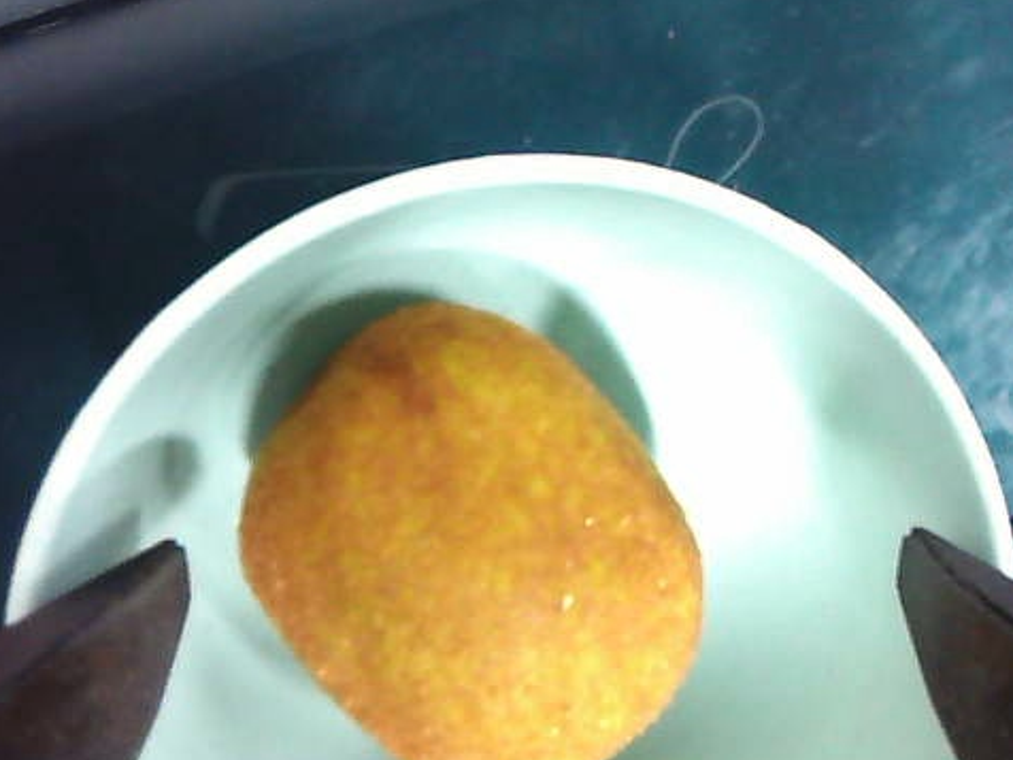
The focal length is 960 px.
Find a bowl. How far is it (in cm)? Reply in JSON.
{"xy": [803, 422], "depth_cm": 15.7}
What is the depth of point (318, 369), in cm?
14.7
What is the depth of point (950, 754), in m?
0.127
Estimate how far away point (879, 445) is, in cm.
14.3
